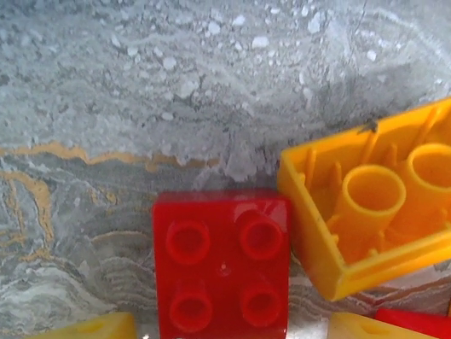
For an arm entering from the left edge of the camera's view, which of the red four-stud brick seen at (222,286) or the hollow orange brick seen at (389,206) is first in line?
the red four-stud brick
In the camera image, is it false that the red four-stud brick seen at (222,286) isn't on the hollow orange brick seen at (389,206)'s left?
yes
Starting a slow downward pan at the top of the picture, which would a viewer see before the other: the red four-stud brick seen at (222,286) or the hollow orange brick seen at (389,206)?
the hollow orange brick
